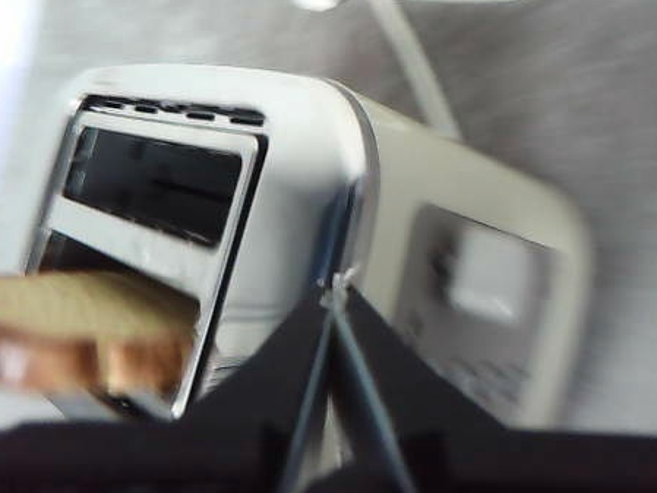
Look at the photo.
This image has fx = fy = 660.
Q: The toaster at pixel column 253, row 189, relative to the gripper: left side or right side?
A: Left
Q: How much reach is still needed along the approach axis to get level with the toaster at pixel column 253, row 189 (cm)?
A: About 9.7 cm
